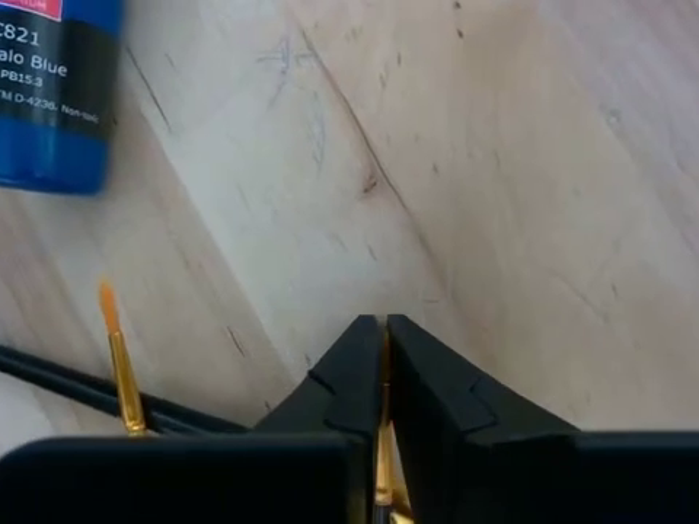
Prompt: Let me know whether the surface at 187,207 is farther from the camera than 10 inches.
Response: no

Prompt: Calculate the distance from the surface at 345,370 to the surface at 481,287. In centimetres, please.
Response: roughly 4.2 centimetres

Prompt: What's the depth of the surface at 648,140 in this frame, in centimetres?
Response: roughly 9.6 centimetres

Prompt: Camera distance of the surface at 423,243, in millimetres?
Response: roughly 106 millimetres

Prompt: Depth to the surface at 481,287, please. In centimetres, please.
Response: roughly 10.4 centimetres

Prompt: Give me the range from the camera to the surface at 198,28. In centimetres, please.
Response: roughly 11.4 centimetres

